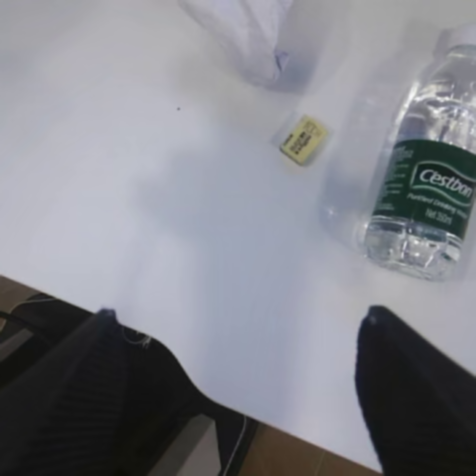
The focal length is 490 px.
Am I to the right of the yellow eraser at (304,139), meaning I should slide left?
No
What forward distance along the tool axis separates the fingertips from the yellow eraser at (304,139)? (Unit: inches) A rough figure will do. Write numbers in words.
Ten inches
